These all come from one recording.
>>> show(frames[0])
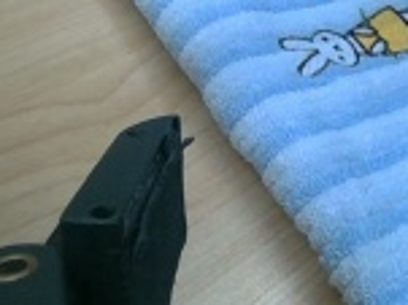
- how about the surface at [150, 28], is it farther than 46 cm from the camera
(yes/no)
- No
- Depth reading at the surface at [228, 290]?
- 17.5 cm
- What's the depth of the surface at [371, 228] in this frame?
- 16.6 cm
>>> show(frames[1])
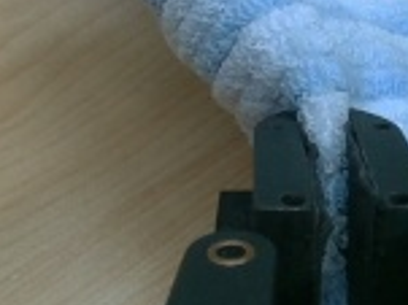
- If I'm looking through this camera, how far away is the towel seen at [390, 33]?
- 14.4 cm
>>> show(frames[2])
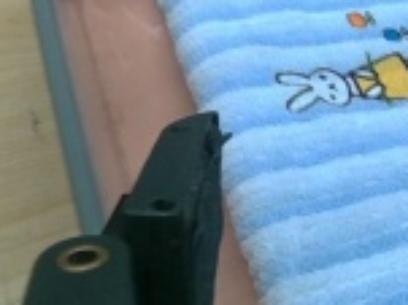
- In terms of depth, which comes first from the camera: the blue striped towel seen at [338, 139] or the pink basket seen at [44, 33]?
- The pink basket
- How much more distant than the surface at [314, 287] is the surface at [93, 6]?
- 9.9 cm
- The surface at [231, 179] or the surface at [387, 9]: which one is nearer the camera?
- The surface at [231, 179]
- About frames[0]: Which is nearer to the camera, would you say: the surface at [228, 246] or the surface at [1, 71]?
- The surface at [228, 246]
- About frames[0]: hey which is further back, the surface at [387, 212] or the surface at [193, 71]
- The surface at [193, 71]
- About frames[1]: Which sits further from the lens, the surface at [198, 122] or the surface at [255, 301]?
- The surface at [198, 122]
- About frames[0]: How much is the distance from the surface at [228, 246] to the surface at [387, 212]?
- 5.0 cm
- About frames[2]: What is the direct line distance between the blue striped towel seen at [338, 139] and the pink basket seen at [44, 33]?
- 10.9 cm
